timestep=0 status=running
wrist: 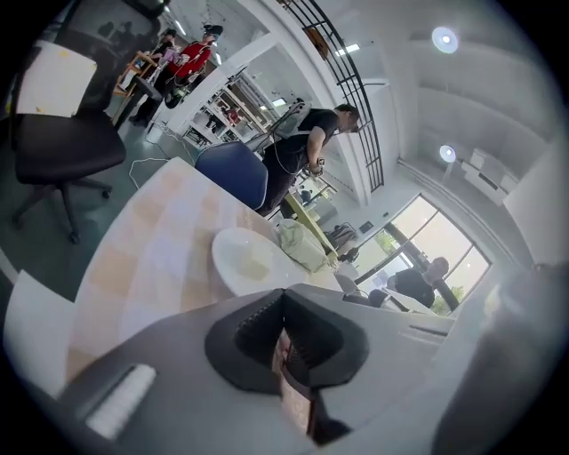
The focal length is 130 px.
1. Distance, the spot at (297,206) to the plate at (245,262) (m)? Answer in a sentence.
It comes to 1.94 m.
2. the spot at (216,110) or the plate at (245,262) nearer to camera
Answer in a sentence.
Pretty sure it's the plate at (245,262).
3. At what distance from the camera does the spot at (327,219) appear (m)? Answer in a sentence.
Its depth is about 4.97 m.
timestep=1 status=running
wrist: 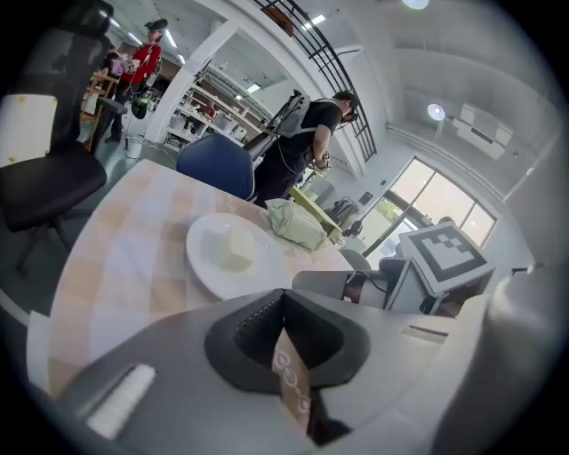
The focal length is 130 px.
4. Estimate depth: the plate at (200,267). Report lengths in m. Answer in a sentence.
It's roughly 0.11 m from the lens.
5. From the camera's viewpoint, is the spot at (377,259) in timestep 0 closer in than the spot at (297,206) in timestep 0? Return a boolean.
false
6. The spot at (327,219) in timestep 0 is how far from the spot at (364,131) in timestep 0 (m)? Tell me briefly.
About 3.16 m.
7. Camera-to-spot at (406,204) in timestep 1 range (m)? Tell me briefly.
Somewhere near 3.29 m.
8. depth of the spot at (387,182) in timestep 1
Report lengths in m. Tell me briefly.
3.66 m from the camera.
